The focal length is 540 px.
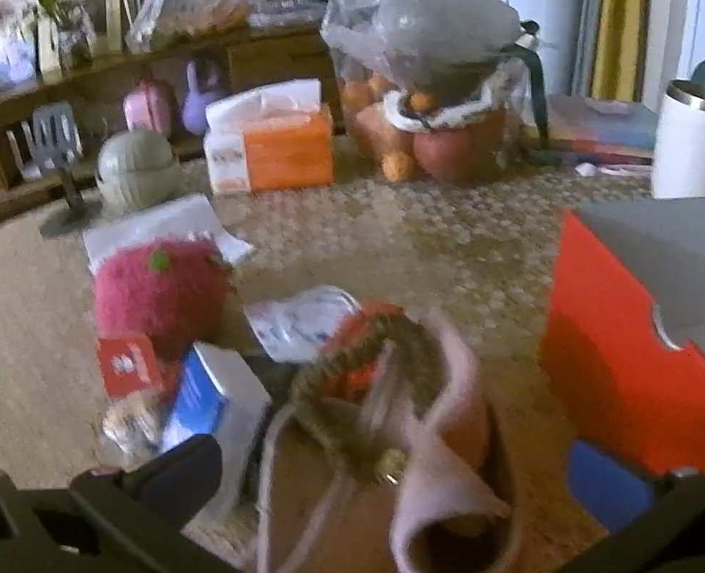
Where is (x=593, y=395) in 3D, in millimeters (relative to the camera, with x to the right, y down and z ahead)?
(126, 56, 256)

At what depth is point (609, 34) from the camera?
1403 millimetres

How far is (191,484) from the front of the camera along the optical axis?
0.112 meters

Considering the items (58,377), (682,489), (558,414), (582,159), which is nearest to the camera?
(682,489)

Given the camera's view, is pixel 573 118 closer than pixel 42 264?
No

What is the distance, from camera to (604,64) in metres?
1.462

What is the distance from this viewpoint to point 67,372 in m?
0.352

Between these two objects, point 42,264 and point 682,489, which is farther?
point 42,264

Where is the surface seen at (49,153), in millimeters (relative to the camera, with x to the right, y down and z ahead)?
(-344, -152, 525)

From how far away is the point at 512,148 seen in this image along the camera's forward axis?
54.4 centimetres

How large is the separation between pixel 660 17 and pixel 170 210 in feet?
5.298

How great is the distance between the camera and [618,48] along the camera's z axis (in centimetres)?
143.2

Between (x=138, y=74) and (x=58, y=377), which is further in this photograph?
(x=138, y=74)

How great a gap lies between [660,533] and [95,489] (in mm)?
94

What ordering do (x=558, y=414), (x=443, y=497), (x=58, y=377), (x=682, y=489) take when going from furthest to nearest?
(x=58, y=377)
(x=558, y=414)
(x=443, y=497)
(x=682, y=489)

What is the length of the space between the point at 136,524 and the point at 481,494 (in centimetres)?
12.6

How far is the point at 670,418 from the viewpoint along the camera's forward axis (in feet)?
0.623

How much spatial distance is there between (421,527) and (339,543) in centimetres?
4.6

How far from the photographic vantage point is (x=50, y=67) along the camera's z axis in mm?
1565

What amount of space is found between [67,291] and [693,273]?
1.656ft

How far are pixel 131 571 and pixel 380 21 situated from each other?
17.46 inches

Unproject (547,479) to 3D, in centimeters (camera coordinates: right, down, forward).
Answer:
(10.1, 10.2, 25.6)

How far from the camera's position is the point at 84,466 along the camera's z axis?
0.929 ft
